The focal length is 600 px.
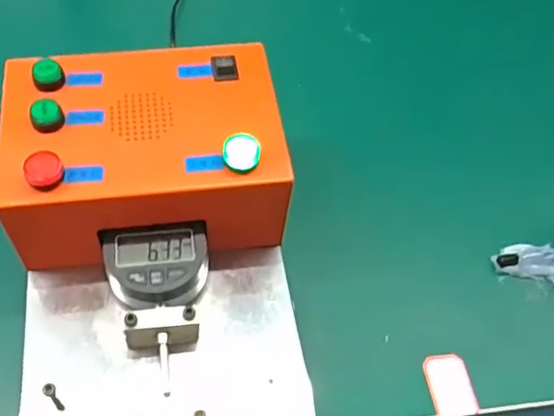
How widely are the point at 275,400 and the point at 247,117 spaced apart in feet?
0.499

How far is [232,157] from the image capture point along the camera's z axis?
309mm

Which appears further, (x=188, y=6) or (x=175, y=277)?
(x=188, y=6)

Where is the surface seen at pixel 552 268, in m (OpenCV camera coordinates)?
(0.174, 0.039, 0.395)

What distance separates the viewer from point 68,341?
1.035 ft

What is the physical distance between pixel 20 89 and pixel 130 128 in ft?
0.220

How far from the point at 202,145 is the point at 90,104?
6.9 cm

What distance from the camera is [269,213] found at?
0.351 m

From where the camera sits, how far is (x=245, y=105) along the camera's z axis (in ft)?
1.104

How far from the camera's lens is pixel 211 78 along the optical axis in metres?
0.347

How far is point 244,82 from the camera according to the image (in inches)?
13.61

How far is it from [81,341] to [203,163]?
0.383 feet

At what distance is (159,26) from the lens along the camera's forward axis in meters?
0.504

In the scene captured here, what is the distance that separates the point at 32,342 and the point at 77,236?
0.205 feet

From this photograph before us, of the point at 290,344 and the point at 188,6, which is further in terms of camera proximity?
the point at 188,6

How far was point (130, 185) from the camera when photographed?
0.302 metres

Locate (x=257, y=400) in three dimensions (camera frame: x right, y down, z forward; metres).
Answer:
(-0.010, 0.100, 0.309)

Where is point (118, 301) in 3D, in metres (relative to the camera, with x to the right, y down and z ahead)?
(-0.089, 0.053, 0.331)

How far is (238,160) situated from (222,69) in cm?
6.7

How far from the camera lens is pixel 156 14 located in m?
0.510
